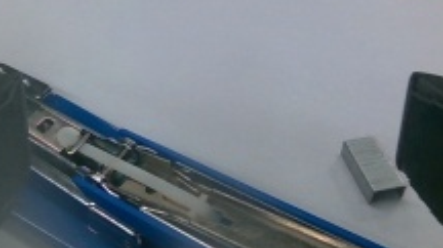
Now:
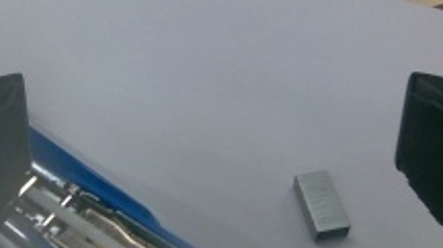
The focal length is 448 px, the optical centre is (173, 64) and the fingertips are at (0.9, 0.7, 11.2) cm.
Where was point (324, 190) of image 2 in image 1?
[374, 154]
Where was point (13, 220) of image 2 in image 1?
[66, 174]
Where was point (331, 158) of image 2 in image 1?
[375, 126]
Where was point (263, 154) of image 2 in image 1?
[306, 124]
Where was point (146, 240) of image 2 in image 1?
[211, 188]
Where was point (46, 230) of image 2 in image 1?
[104, 181]
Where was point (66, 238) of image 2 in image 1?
[126, 188]
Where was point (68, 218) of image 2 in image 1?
[126, 170]
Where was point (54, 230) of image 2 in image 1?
[112, 181]
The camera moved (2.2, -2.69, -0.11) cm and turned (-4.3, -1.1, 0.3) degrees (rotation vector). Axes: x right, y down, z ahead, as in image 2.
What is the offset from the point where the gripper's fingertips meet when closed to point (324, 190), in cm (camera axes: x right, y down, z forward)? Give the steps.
In image 1: (374, 154)
Lens distortion: small
Without the rotation = (374, 154) rotated by (4.3, 1.1, -0.3) degrees = (382, 119)
Shift in y = 119 - 190 = -71 px
Pixels from centre = 119 - 64 = 55 px
Depth = (focal length * move down - pixels from centre * move ahead) / shift = (448 * (-2.69) - 55 * (-0.11)) / (-71) = (-1205.12 - (-6.05)) / (-71) = -1199.07 / (-71) = 16.9 cm
Right of the camera = (x - centre x) * depth / focal length = (324 - 173) * 16.9 / 448 = 5.7 cm
Down from the camera = (y - centre y) * depth / focal length = (190 - 64) * 16.9 / 448 = 4.8 cm
Offset = (right, down, depth) - fingertips = (5.7, 4.8, 16.9) - (0.9, 0.7, 11.2) = (4.8, 4.1, 5.7) cm
Is that point where the fingertips would close? no
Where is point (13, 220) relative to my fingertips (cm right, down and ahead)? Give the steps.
In image 1: (66, 174)
Lens distortion: small
Without the rotation = (66, 174) rotated by (4.3, 1.1, -0.3) degrees = (77, 139)
Shift in y = 139 - 220 = -81 px
Pixels from centre = 139 - 64 = 75 px
Depth = (focal length * move down - pixels from centre * move ahead) / shift = (448 * (-2.69) - 75 * (-0.11)) / (-81) = (-1205.12 - (-8.25)) / (-81) = -1196.87 / (-81) = 14.8 cm
Right of the camera = (x - centre x) * depth / focal length = (13 - 173) * 14.8 / 448 = -5.3 cm
Down from the camera = (y - centre y) * depth / focal length = (220 - 64) * 14.8 / 448 = 5.2 cm
Offset = (right, down, depth) - fingertips = (-5.3, 5.2, 14.8) - (0.9, 0.7, 11.2) = (-6.2, 4.5, 3.6) cm
Is that point where the fingertips would close? no
